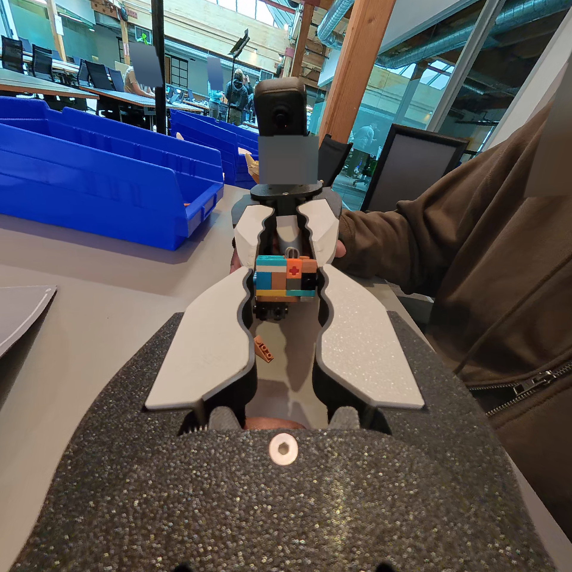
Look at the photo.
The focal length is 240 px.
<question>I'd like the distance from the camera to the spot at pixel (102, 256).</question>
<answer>27.0 centimetres</answer>
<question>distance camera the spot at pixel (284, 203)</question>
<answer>22.9 centimetres</answer>
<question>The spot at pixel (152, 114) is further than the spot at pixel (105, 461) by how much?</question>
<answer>352.7 centimetres</answer>
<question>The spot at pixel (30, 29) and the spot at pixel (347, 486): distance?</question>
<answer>803.8 centimetres</answer>
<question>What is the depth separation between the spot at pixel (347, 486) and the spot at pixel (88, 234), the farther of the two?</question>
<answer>25.2 centimetres</answer>
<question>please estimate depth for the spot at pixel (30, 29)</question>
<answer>443.8 centimetres</answer>
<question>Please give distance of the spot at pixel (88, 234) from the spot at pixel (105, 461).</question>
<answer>33.5 centimetres</answer>
